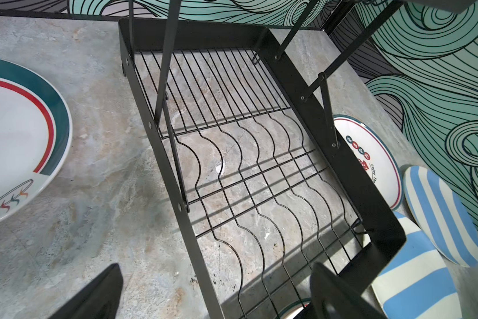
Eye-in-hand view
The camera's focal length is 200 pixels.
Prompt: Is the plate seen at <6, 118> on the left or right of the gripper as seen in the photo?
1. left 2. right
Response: 1

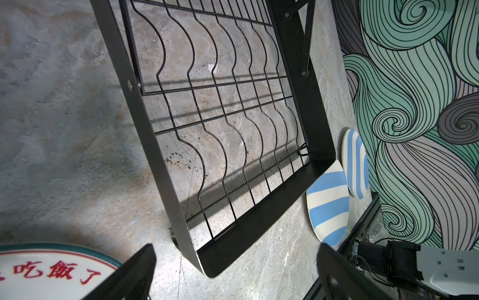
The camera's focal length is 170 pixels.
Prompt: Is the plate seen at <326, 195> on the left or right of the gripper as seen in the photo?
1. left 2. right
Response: 2

